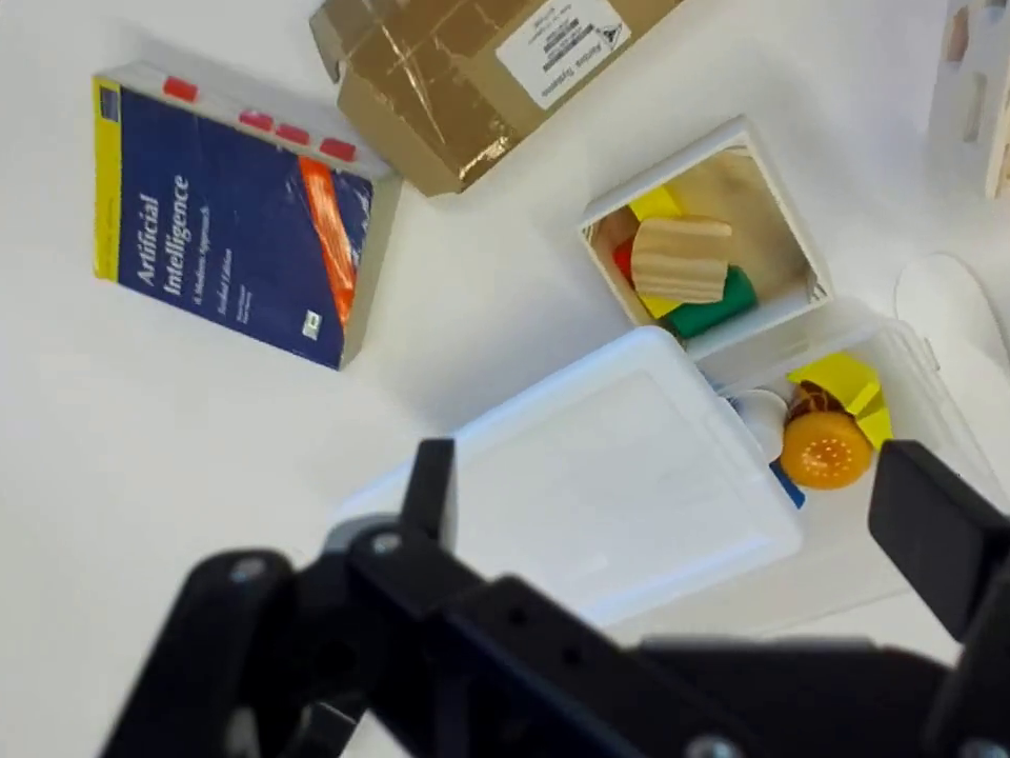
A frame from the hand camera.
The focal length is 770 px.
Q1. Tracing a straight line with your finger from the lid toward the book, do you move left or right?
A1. left

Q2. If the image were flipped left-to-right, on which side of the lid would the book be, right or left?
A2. right

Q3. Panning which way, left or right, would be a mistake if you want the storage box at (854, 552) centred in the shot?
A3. left

